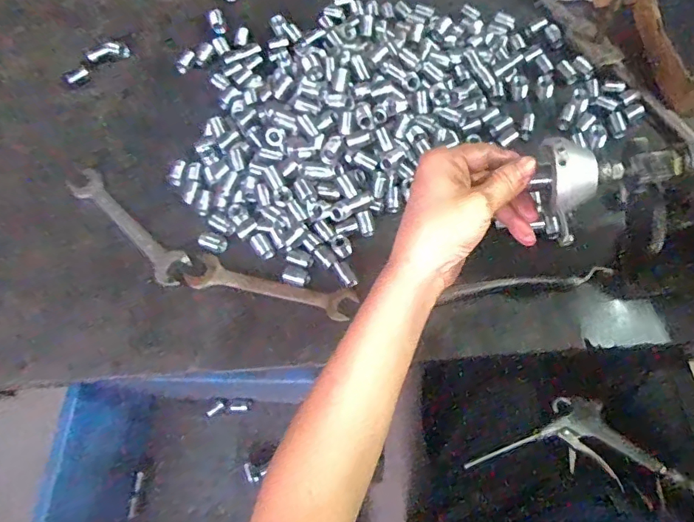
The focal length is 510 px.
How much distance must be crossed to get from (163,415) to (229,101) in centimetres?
40.6

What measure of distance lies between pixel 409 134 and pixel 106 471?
0.538m

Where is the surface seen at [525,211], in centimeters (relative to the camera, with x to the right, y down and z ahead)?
(12.8, -3.5, 34.8)

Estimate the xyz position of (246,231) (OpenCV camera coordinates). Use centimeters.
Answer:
(-10.0, -2.8, 54.6)

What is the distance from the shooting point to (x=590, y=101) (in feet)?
1.790

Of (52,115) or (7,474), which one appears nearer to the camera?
(52,115)

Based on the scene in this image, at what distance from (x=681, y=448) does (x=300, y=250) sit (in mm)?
450

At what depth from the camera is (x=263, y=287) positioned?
52.2 centimetres

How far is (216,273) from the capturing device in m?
0.538

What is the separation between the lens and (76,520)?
24.30 inches

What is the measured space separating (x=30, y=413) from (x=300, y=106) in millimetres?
1058

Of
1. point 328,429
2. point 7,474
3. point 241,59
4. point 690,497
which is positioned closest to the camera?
point 328,429

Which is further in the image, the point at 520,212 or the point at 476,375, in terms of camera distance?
the point at 476,375

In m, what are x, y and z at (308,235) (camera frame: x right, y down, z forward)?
(-0.035, -0.025, 0.529)

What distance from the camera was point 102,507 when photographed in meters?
0.644

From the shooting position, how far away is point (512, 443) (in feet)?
1.772

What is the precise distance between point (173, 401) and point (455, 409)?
37.8 cm

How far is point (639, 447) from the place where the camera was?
49.3 cm

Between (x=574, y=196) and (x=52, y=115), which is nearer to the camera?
(x=574, y=196)

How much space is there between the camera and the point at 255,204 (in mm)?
549

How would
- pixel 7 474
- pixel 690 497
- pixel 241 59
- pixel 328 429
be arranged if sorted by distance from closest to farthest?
pixel 328 429 → pixel 690 497 → pixel 241 59 → pixel 7 474

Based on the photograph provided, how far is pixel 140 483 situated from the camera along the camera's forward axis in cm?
67.8

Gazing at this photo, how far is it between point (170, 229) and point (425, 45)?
1.123 feet
